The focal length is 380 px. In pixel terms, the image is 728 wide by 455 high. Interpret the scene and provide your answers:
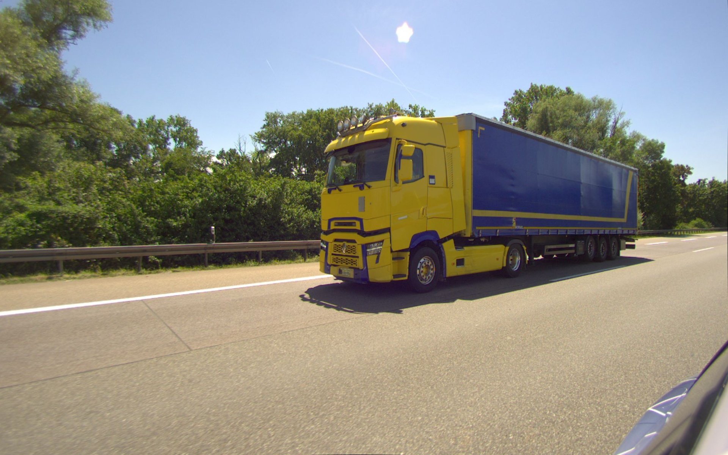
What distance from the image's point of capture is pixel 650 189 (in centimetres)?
5033

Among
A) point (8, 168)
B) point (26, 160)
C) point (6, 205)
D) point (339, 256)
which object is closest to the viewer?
point (339, 256)

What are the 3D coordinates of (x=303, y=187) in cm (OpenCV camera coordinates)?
(-275, -173, 1877)

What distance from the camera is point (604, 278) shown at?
10164mm

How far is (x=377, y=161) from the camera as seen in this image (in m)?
10.2

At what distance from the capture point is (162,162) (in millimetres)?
73217

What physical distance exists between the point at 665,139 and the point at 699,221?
41663 mm

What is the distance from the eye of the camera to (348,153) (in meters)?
9.24

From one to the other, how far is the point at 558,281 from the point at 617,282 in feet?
4.53

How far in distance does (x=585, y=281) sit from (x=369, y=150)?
6.46 metres

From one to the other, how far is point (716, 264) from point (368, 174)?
537 inches

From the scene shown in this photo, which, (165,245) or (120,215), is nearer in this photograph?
(165,245)

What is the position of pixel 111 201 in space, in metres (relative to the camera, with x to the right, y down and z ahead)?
(-8.80, -0.74, 13.36)

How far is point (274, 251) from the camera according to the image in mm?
15967

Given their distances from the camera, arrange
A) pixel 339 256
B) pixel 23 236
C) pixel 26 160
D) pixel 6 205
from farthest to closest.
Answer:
1. pixel 26 160
2. pixel 6 205
3. pixel 23 236
4. pixel 339 256

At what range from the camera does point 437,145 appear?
8507mm

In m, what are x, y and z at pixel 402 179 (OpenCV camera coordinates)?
(0.92, -0.88, 7.88)

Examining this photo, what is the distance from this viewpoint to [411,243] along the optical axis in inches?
314

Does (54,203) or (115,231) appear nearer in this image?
(54,203)

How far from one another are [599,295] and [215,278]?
30.2 feet

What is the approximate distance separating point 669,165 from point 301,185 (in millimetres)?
51612

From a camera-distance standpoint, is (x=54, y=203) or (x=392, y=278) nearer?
(x=392, y=278)

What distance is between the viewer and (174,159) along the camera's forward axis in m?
74.7
